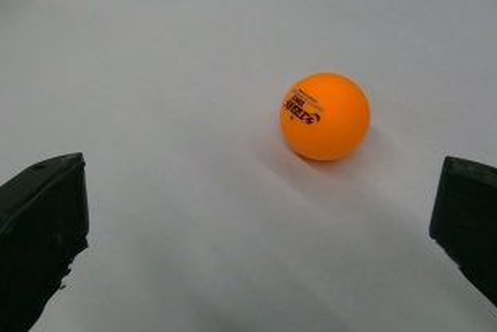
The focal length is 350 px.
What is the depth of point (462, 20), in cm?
23.5
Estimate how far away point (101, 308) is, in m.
0.130
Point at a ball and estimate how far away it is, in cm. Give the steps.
Position in the image: (324, 115)
Endpoints: (280, 117), (369, 117)
Span in the image = 369 − 280 = 89 px
True span ≈ 3.8 cm
Depth = focal length × true span / span in the image = 350 × 3.8 / 89 = 14.9 cm
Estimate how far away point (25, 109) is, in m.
0.202
